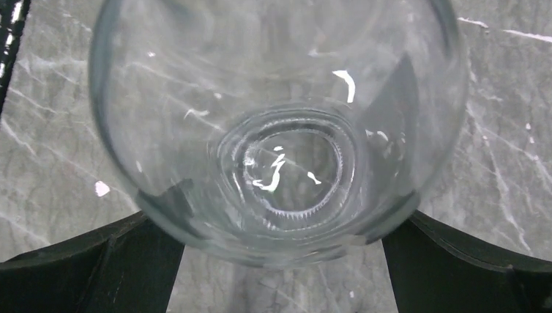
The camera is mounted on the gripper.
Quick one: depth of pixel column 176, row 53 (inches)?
Somewhere near 8.8 in.
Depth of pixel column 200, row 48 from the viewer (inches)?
Pixel column 200, row 48 sits about 8.8 in away.
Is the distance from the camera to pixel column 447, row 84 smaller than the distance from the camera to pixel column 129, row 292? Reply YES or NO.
NO.
